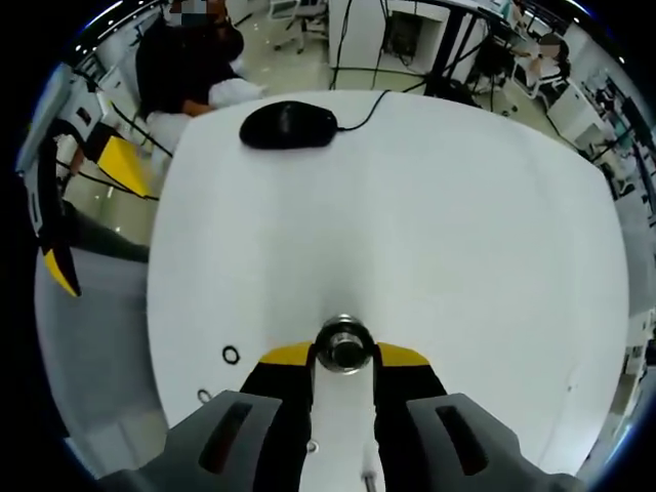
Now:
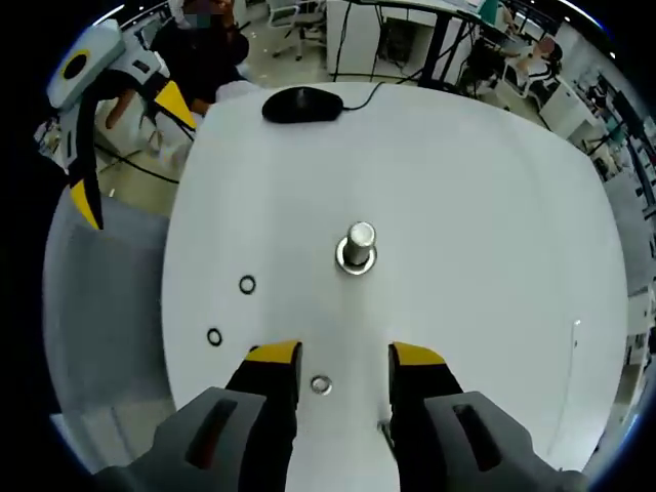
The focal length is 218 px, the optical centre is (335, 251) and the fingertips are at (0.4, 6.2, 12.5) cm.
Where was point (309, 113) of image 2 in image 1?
[295, 138]
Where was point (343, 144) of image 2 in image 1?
[337, 170]
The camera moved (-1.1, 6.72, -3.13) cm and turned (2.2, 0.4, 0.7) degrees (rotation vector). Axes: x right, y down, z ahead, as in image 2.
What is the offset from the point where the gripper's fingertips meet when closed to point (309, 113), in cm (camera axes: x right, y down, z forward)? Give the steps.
Match in image 1: (295, 138)
Lens distortion: too large to triangulate
Depth by eye ≈ 23.7 cm
Right of the camera ≈ -3.4 cm
Down from the camera ≈ -17.6 cm
From the fingertips = (right, down, depth) − fingertips = (-3.4, -17.6, 23.7) − (0.4, 6.2, 12.5) = (-3.8, -23.8, 11.2) cm
Would closing now pinch that exact spot? no
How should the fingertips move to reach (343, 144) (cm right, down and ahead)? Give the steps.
Match in image 1: (337, 170)
Lens distortion: too large to triangulate
Depth by eye ≈ 23.7 cm
Right of the camera ≈ 0.9 cm
Down from the camera ≈ -12.7 cm
From the fingertips = (right, down, depth) − fingertips = (0.9, -12.7, 23.7) − (0.4, 6.2, 12.5) = (0.5, -18.9, 11.2) cm
Would closing now pinch that exact spot? no
